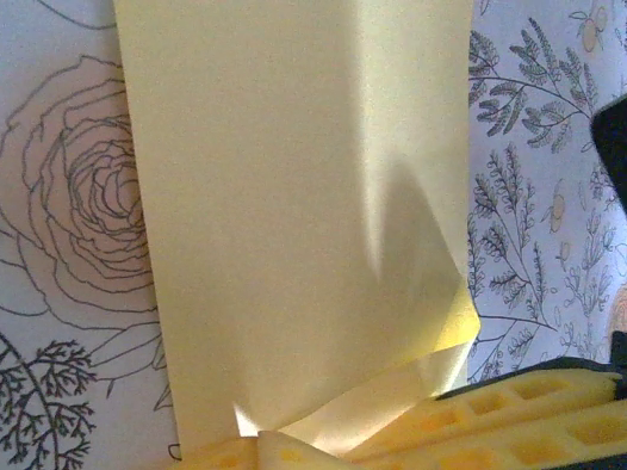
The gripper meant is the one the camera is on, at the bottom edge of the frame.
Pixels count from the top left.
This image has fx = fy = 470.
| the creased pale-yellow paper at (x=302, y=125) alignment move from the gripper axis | right: 0.8 cm and up: 6.1 cm |
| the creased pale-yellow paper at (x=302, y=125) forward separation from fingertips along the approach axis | 2.6 cm |
